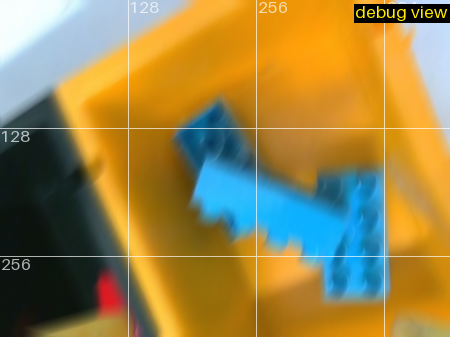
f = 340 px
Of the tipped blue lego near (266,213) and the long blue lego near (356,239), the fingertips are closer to the tipped blue lego.
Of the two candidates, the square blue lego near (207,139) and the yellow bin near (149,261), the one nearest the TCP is the yellow bin.
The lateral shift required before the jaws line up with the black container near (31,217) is 153 mm left.
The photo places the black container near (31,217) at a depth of 227 mm.
